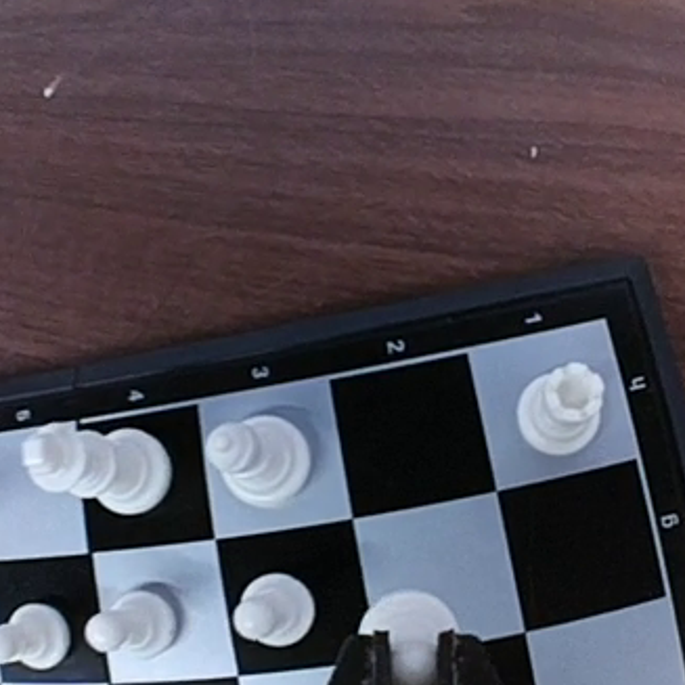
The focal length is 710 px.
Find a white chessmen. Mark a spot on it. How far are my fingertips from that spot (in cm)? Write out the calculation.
Where the fingertips would meet: at (412, 670), depth ≈ 9.2 cm
White chessmen: at (260, 453), depth ≈ 13.2 cm
Ahead = object depth - fingertip depth = 13.2 - 9.2 = 4.0 cm
Right of the fingertips ≈ -2.8 cm
Down from the fingertips ≈ -2.3 cm
Distance = √(ahead² + right² + down²) = √(4.0² + (-2.8)² + (-2.3)²) = 5.4 cm
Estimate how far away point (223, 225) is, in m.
0.191
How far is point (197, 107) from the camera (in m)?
0.205
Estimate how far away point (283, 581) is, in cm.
14.0
